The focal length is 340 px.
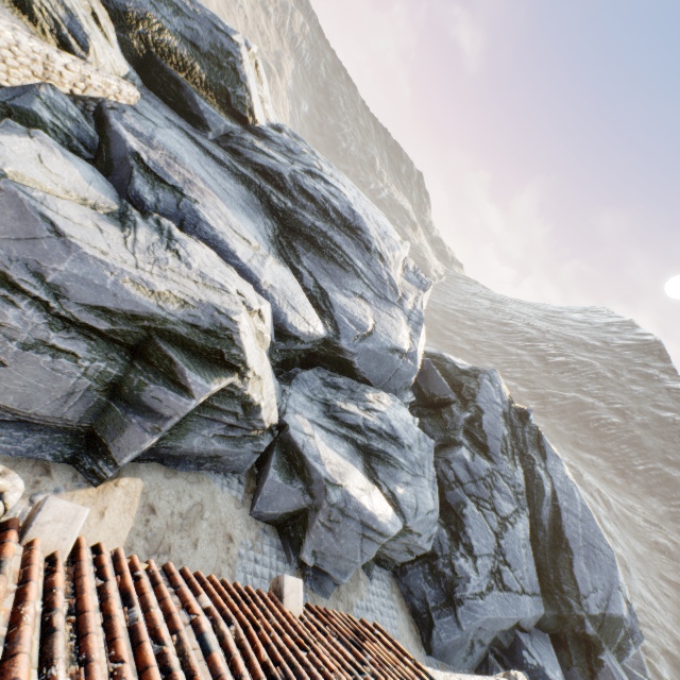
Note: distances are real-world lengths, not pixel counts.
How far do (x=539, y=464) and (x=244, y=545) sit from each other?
48.6 feet

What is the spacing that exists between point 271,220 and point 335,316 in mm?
4862

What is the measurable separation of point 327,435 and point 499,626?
929cm

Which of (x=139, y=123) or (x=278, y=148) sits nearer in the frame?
(x=139, y=123)

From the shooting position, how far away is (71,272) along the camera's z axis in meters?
5.12

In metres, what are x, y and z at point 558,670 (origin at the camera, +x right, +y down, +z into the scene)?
(8.17, 12.39, 12.73)

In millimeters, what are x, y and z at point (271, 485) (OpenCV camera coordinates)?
(-1754, 3712, 8703)

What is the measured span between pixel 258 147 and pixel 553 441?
235ft

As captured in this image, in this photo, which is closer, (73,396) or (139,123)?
(73,396)

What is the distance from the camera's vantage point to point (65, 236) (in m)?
5.30

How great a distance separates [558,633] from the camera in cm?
1370

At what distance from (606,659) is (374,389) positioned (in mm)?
13222

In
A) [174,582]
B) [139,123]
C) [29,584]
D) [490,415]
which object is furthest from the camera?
[490,415]

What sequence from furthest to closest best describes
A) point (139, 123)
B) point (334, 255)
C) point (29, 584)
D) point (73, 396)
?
1. point (334, 255)
2. point (139, 123)
3. point (73, 396)
4. point (29, 584)

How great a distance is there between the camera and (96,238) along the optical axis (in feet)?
19.5

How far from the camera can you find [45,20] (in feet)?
28.7

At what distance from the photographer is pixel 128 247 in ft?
21.4

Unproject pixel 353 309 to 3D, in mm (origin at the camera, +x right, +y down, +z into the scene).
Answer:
(528, -1203, 13508)

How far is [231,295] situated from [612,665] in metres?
19.0

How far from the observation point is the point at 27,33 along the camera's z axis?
25.6ft

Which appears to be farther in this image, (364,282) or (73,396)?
(364,282)

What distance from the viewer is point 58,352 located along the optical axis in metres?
5.21

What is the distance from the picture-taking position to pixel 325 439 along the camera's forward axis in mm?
10312
